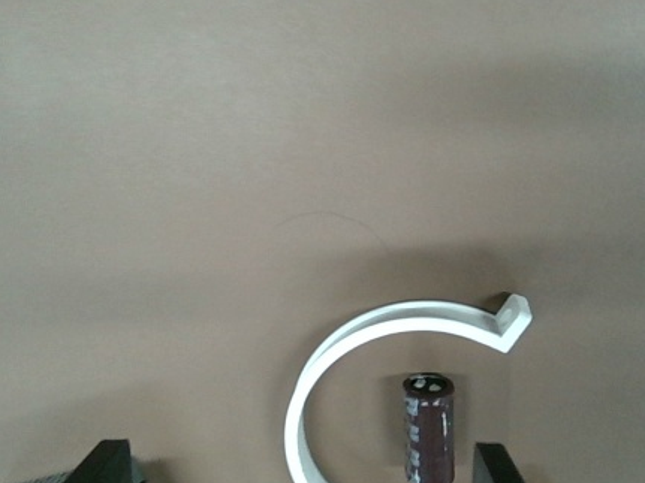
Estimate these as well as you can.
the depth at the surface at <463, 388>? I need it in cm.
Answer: approx. 34.1 cm
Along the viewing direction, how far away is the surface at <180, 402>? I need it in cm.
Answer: approx. 36.3 cm
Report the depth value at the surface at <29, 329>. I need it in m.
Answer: approx. 0.360 m
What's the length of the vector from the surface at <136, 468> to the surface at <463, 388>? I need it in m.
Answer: approx. 0.215 m
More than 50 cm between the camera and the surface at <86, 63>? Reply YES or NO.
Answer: NO
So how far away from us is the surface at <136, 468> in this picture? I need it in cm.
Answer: approx. 37.5 cm
